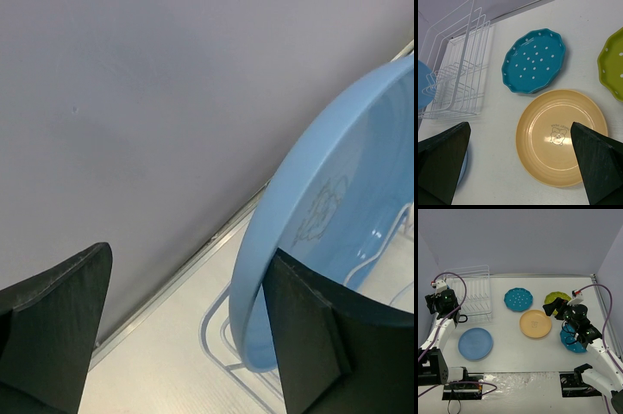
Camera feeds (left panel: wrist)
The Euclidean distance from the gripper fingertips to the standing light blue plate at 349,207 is 13.3 cm.
